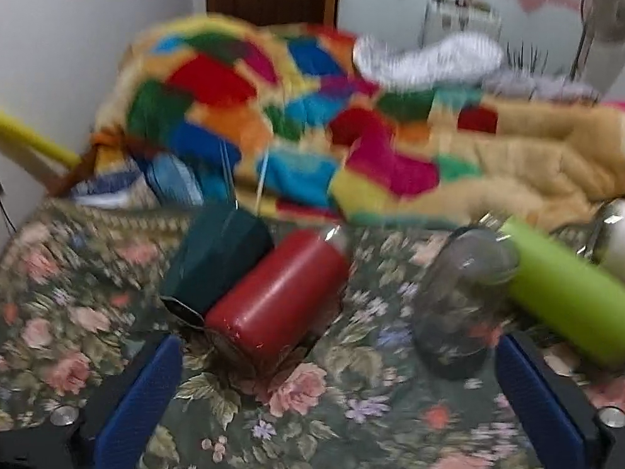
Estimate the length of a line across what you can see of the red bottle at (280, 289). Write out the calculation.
True span ≈ 6.5 cm
Edges: (257, 265), (317, 329)
Span in pixels = sqrt((317 - 257)^2 + (329 - 265)^2) = 88 px
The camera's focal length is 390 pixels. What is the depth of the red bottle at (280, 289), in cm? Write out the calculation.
Distance = focal length * true span / span in pixels = 390 * 6.5 / 88 = 28.8 cm
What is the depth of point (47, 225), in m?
0.435
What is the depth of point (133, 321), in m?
0.312
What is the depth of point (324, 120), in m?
0.751
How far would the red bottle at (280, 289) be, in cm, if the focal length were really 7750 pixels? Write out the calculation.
Distance = focal length * true span / span in pixels = 7750 * 6.5 / 88 = 572.4 cm
